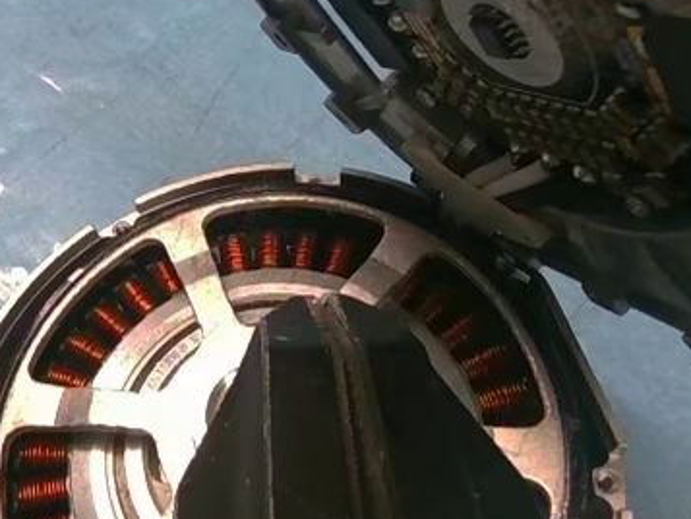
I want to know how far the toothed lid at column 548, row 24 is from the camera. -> The depth is 7.2 centimetres.
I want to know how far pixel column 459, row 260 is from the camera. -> The depth is 11.0 centimetres.
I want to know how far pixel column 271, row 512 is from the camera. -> The depth is 6.1 centimetres.
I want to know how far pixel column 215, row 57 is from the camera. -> The depth is 19.0 centimetres.
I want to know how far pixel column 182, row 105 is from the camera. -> The depth is 18.2 centimetres.
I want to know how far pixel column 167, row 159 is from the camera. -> The depth is 17.4 centimetres.
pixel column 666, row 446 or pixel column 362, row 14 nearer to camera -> Pixel column 362, row 14.
